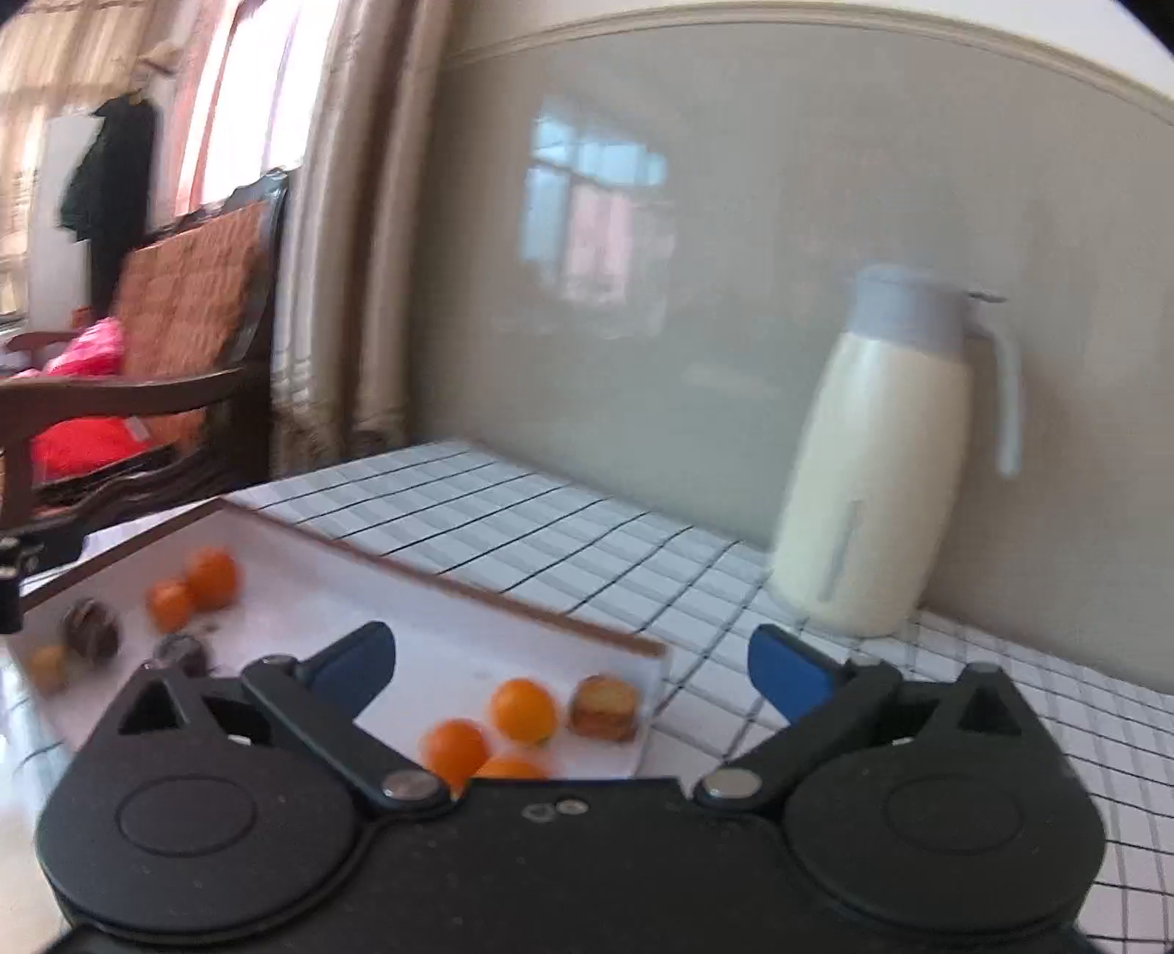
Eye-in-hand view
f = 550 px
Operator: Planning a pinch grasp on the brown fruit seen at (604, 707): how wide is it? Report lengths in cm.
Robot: 3 centimeters.
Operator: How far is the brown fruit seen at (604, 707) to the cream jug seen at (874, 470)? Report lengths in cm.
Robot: 24 centimeters.
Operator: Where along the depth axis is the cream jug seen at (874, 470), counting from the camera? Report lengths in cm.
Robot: 34 centimeters.
